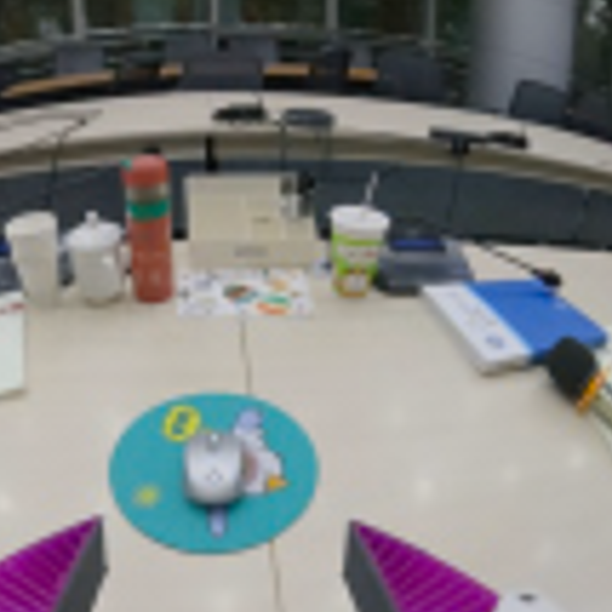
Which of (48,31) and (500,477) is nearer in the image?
(500,477)

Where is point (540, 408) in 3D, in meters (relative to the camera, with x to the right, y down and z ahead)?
(0.332, 0.134, 0.632)

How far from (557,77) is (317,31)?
2599 millimetres

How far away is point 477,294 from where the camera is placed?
0.827 metres

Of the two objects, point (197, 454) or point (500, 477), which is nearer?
point (197, 454)

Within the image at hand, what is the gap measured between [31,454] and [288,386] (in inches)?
12.77

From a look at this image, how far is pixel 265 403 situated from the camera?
1.948ft

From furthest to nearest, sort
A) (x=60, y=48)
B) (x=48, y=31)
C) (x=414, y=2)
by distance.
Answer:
(x=414, y=2) → (x=48, y=31) → (x=60, y=48)

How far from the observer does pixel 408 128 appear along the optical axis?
199.9 cm

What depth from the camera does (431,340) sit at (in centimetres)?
74.3

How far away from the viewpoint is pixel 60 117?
2.005 metres

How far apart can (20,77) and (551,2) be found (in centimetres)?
486.8

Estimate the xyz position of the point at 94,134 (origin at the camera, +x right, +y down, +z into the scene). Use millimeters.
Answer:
(-764, -659, 1677)

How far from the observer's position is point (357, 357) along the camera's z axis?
27.18 inches

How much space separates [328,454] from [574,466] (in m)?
0.325

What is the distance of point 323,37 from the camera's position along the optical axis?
4.914 meters

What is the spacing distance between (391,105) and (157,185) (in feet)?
6.987

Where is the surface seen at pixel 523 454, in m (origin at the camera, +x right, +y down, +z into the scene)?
(0.275, 0.175, 0.558)

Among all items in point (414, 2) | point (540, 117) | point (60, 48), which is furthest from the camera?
point (414, 2)

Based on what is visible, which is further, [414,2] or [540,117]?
[414,2]

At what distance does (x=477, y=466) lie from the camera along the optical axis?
1.772 feet

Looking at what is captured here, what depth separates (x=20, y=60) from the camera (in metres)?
3.977

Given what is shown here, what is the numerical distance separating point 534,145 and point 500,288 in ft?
5.629
